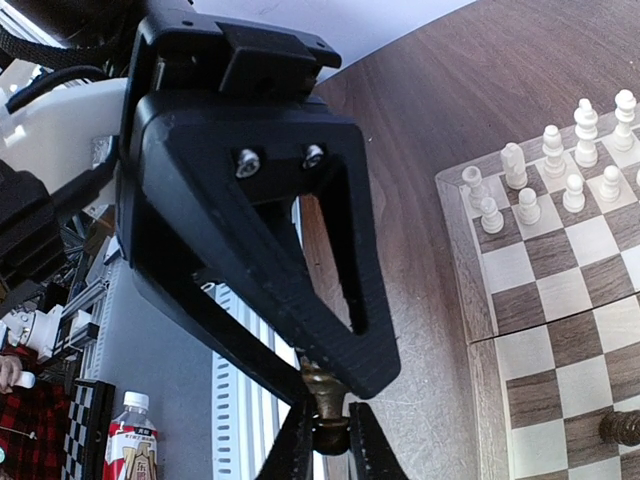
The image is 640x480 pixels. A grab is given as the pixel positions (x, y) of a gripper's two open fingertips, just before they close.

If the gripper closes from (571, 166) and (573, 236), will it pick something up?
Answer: No

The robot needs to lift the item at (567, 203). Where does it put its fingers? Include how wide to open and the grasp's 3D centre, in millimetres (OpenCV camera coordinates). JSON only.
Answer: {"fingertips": [[555, 198], [591, 203]], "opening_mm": 26, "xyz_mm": [165, -24, 183]}

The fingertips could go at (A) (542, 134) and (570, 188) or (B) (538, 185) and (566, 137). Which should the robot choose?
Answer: A

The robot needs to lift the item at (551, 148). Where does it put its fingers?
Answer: [[542, 134], [566, 190]]

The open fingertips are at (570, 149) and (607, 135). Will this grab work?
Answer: Yes

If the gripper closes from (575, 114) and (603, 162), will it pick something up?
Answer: Yes

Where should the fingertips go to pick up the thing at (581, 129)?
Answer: [[569, 111], [604, 169]]

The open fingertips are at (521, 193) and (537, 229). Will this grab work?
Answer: Yes

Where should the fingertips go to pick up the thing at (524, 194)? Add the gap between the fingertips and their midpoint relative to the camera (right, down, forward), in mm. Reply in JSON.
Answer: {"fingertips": [[517, 226], [541, 197]], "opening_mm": 28, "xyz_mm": [138, -17, 199]}

